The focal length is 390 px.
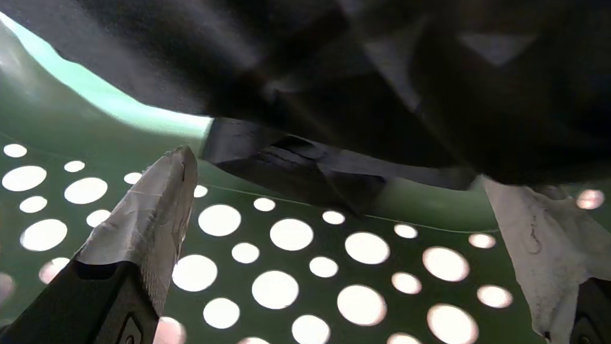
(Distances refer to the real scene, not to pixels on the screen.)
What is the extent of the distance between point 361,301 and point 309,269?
2.4 centimetres

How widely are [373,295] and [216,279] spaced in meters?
0.06

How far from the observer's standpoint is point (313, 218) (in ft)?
0.58

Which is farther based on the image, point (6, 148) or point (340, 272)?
point (6, 148)

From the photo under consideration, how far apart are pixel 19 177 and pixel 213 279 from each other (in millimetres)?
116

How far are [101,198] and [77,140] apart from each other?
39 mm

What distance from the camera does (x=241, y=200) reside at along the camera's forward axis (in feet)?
0.59

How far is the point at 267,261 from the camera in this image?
0.16m

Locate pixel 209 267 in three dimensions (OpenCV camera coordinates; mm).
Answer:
(-39, 38, 153)

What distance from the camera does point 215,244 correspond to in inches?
6.35

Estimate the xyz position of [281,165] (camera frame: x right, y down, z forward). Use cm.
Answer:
(-1.1, -0.3, 17.0)

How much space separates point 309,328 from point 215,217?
0.07 m

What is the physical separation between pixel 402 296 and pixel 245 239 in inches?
2.69

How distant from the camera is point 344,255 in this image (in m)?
0.16

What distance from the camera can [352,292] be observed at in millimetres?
149

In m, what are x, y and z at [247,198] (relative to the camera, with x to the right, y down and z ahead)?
(-0.028, 0.013, 0.182)

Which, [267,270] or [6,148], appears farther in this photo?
[6,148]

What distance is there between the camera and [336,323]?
13.9 centimetres

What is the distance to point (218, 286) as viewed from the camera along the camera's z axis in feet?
0.48

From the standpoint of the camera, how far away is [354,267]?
0.517 ft
